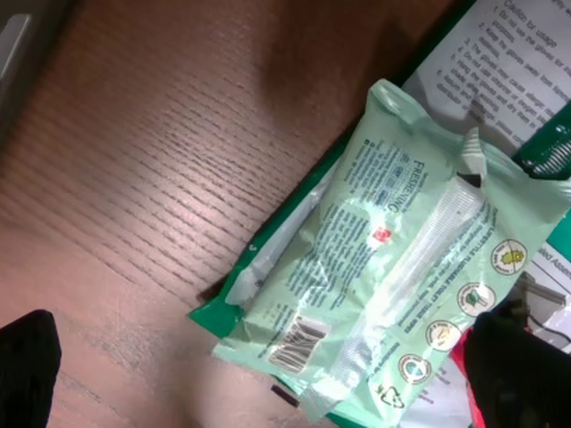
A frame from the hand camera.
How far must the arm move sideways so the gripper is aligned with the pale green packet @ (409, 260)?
From here, 5.6 centimeters to the right.
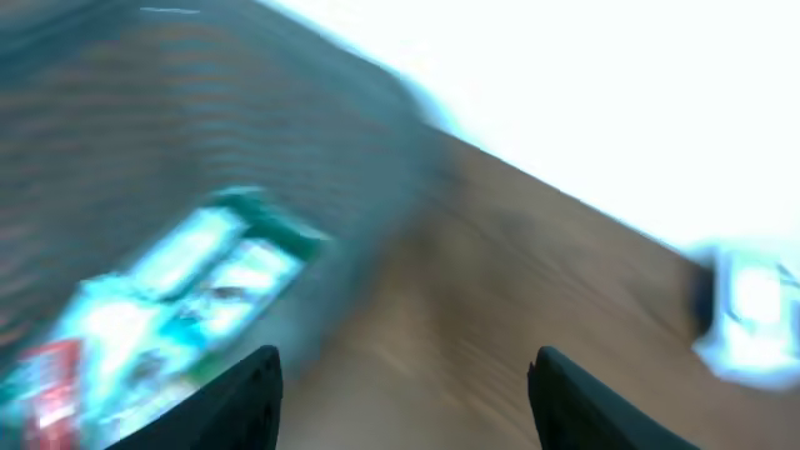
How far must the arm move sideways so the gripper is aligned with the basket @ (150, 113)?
From here, 23.1 centimeters to the left.
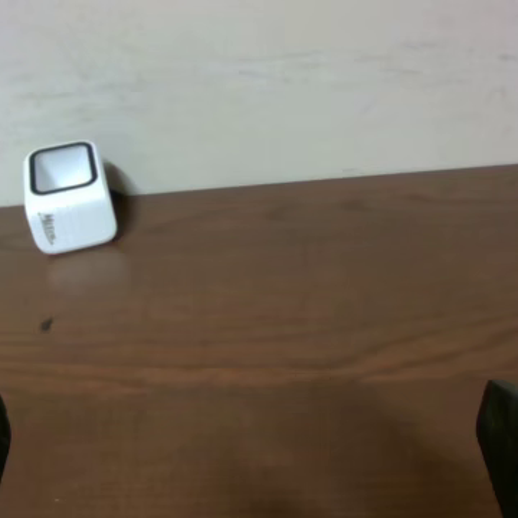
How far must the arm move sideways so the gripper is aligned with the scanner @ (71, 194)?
From here, 17.2 centimeters to the left.
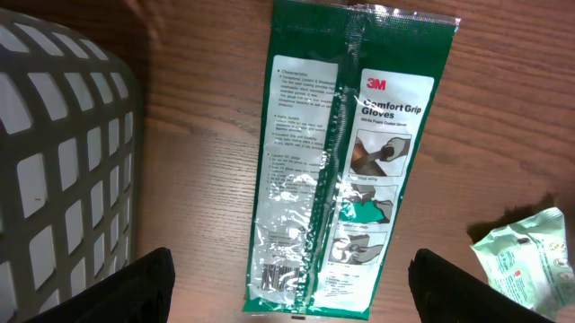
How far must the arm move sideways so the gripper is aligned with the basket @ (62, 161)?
From here, 10.0 centimeters to the left.
